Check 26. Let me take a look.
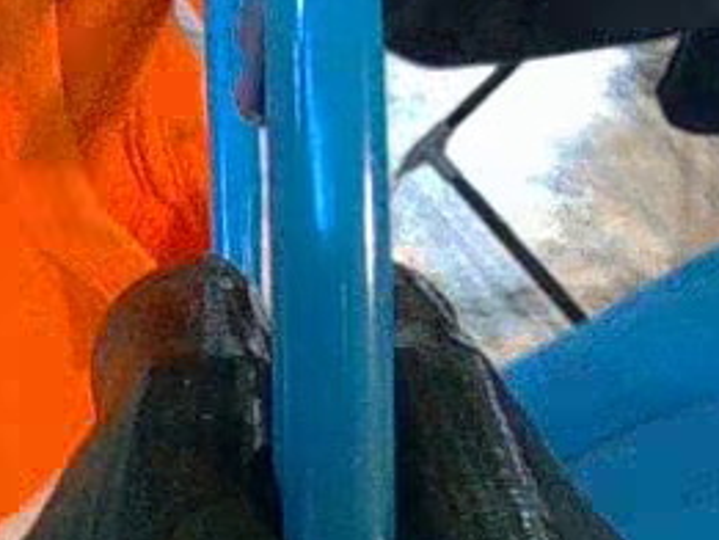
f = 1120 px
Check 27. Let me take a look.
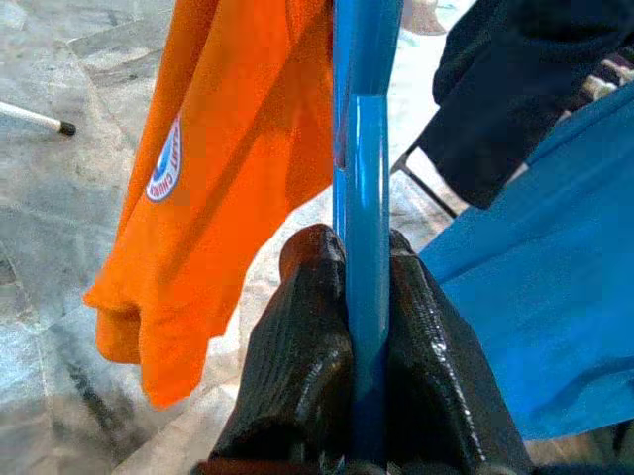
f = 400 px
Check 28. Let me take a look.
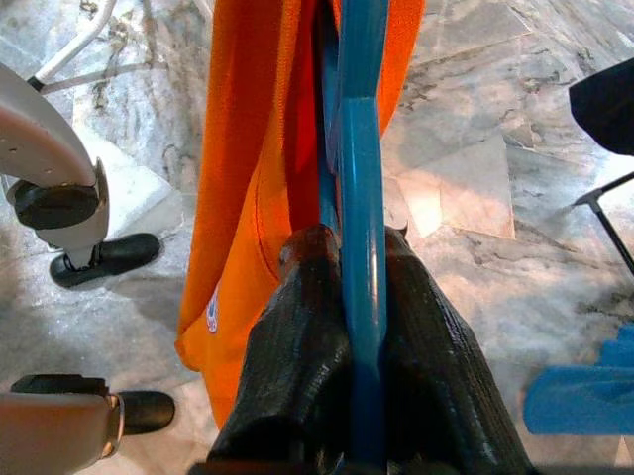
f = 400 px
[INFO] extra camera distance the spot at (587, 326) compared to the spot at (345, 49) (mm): 878
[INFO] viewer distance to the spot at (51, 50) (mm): 925
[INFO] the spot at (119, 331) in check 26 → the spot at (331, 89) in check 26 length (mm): 30
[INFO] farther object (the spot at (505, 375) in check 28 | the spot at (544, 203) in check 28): spot at (544, 203) in check 28
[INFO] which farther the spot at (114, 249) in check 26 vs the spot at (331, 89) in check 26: spot at (114, 249) in check 26
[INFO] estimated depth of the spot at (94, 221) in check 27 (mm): 829
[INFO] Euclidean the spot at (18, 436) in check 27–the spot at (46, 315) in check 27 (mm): 194
